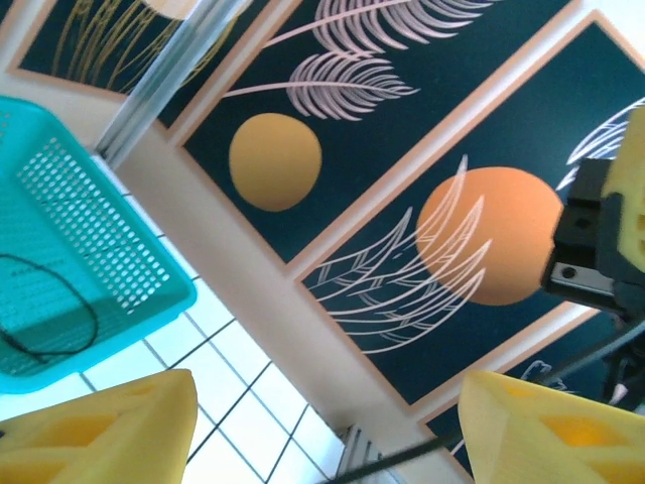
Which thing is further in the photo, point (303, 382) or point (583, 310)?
point (303, 382)

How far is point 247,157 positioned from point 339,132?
179 mm

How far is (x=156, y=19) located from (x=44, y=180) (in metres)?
0.315

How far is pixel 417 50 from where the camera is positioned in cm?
62.7

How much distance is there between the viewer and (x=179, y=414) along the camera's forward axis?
0.084m

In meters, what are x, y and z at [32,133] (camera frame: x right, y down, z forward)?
(-0.386, -0.148, 0.529)

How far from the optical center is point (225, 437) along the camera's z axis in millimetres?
530

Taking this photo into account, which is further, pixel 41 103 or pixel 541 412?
pixel 41 103

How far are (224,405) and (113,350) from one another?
239 mm

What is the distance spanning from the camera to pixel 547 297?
0.642 metres

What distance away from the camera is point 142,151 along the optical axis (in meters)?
0.795

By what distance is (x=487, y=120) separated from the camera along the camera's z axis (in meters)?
0.618

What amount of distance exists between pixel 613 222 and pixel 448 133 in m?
0.547

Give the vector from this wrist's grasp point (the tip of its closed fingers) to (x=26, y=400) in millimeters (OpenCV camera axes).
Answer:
(-289, 119, 292)

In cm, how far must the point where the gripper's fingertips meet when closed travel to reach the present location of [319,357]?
70.0

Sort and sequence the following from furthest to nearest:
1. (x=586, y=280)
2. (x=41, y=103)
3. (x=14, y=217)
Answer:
1. (x=41, y=103)
2. (x=14, y=217)
3. (x=586, y=280)

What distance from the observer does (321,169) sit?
0.707 m

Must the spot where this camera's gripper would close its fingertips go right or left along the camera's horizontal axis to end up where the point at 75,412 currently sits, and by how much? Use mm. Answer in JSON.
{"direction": "left", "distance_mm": 46}

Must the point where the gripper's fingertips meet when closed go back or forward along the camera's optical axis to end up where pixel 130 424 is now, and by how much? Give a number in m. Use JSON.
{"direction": "back", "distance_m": 0.027}

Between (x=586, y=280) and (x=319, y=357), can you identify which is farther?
(x=319, y=357)

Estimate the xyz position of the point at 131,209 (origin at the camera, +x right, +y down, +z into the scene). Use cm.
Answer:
(-25.2, -4.7, 52.9)

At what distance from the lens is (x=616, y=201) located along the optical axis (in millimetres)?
124

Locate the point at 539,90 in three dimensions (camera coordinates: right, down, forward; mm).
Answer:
(328, -230, 591)

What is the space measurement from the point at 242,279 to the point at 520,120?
1.830 ft

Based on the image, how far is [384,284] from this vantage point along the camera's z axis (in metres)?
0.713

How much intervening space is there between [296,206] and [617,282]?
612 mm

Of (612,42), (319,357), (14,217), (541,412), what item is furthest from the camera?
(319,357)
